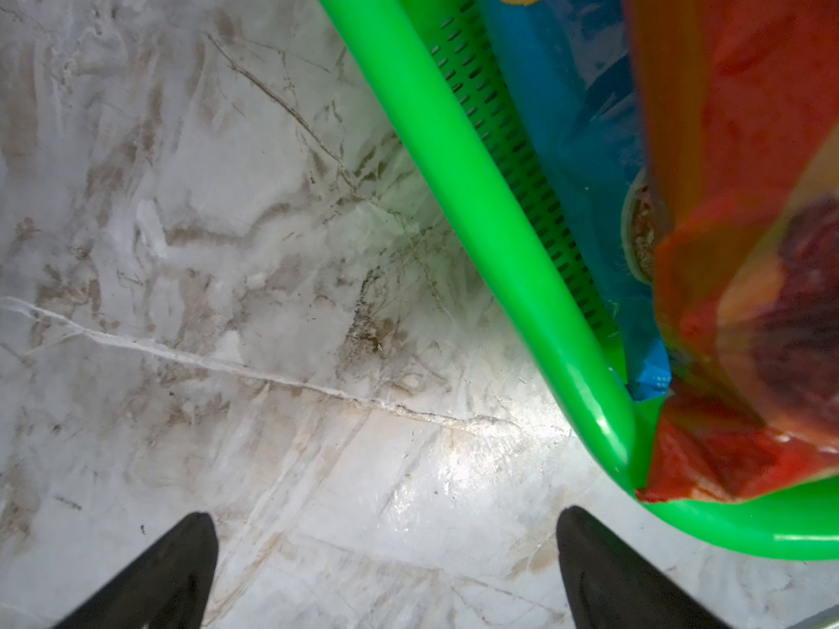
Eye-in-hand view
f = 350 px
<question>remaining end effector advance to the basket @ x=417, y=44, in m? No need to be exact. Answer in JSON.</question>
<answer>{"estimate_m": 0.04}</answer>
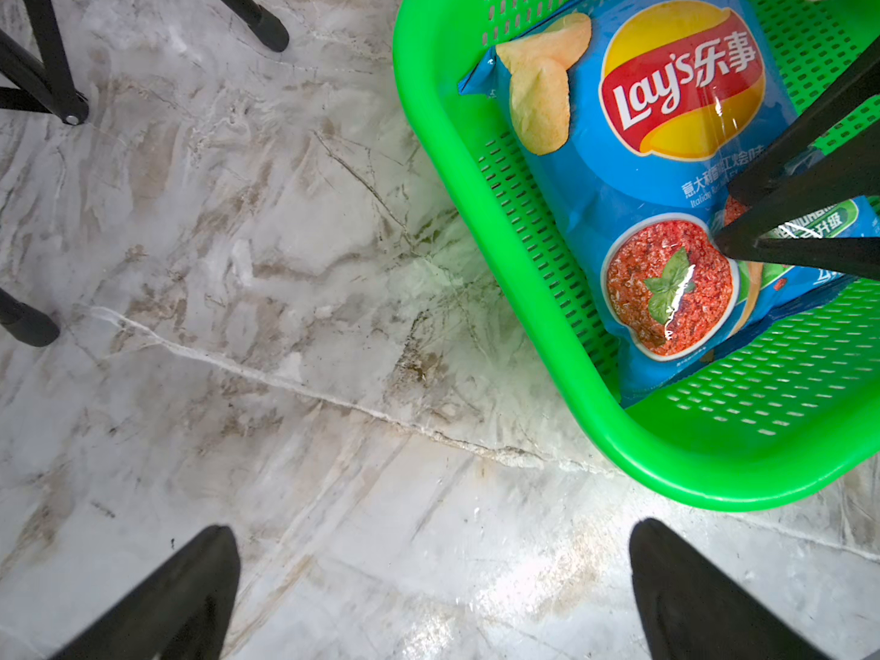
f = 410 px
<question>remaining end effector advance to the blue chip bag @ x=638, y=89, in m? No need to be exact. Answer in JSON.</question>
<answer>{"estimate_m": 0.15}</answer>
